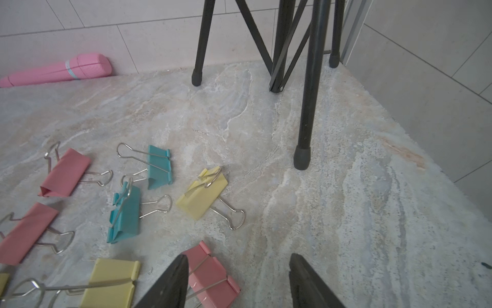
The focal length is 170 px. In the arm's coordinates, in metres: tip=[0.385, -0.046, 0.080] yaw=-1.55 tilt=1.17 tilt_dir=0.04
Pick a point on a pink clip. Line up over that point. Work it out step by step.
Pink clip: at (213, 275)
Spot straight below the gripper: (244, 283)
Gap right in the picture ≈ -0.024 m
Gap up in the picture ≈ 0.003 m
Picture right, in the arm's axes = (cos(yaw), sin(yaw)) = (cos(-1.55), sin(-1.55)) = (0.021, -1.000)
Picture up, in the arm's axes = (-sin(yaw), cos(yaw)) = (1.000, 0.021)
Move = gap right × picture right + gap up × picture up = -0.024 × (0.021, -1.000) + 0.003 × (1.000, 0.021) = (0.002, 0.024) m
New position = tip + move = (0.385, -0.046) + (0.002, 0.024) = (0.387, -0.022) m
Length of the move = √(0.002² + 0.024²) = 0.024 m
Lined up to begin with (within 0.02 m)? 0.024 ≥ 0.02, so no
